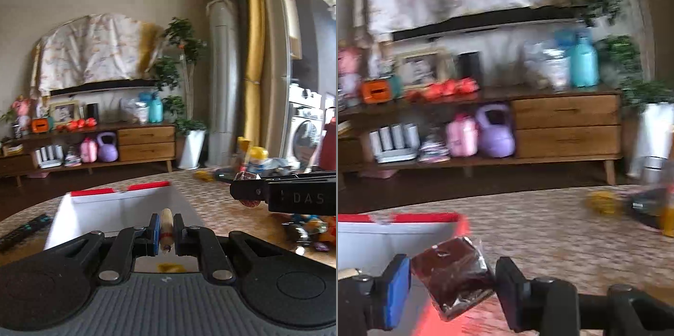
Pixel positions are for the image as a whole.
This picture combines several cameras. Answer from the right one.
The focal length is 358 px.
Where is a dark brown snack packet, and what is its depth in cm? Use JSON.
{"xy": [455, 276], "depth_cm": 12.8}
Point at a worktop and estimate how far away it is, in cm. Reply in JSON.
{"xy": [557, 237], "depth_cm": 48.9}
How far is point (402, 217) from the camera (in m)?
0.402
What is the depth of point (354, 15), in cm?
177.5
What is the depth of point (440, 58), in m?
1.894
